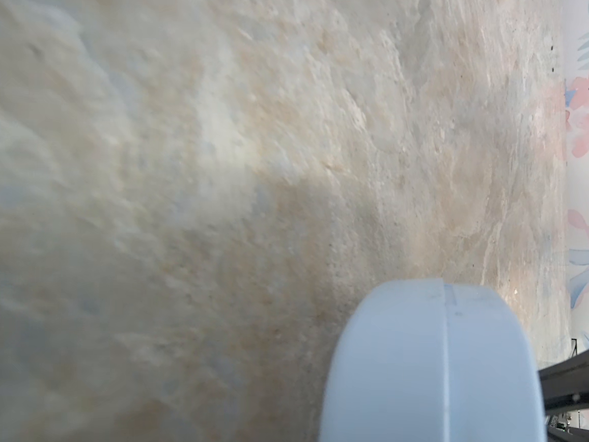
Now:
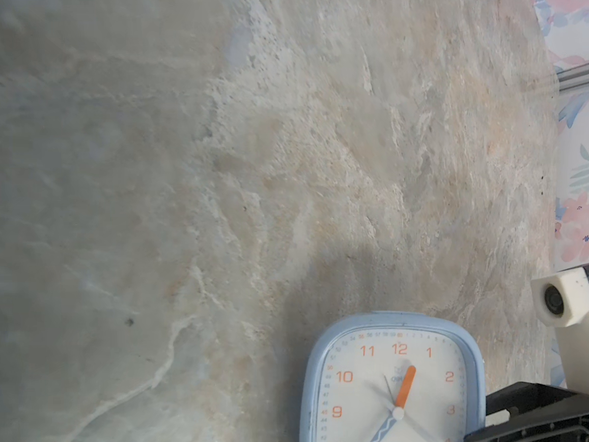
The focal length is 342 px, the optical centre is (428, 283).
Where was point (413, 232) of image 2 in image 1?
[421, 121]
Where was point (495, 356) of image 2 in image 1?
[525, 281]
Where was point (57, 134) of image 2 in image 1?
out of view
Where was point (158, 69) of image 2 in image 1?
out of view
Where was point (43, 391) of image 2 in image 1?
out of view
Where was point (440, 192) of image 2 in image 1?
[448, 55]
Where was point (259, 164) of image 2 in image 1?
out of view
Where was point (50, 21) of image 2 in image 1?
out of view
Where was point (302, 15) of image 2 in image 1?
out of view
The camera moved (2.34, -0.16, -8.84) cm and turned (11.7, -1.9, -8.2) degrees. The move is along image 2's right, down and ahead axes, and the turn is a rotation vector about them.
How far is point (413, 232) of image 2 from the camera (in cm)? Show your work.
Same point in image 1: (421, 121)
Lens distortion: small, but non-square pixels can throw off triangulation
Depth ≈ 27.4 cm
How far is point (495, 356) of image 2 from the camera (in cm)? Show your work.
Same point in image 1: (525, 281)
Lens distortion: small
Corrected for the turn = (525, 281) rotated by (-11.7, 1.9, 8.2) degrees = (534, 367)
Shift in x = 534 - 495 = 39 px
Pixels from centre = 534 - 428 = 106 px
Depth = (focal length * move right - pixels from centre * move ahead) / shift = (342 * 2.34 - 106 * (-8.84)) / 39 = (800.28 - (-937.04)) / 39 = 1737.32 / 39 = 44.5 cm
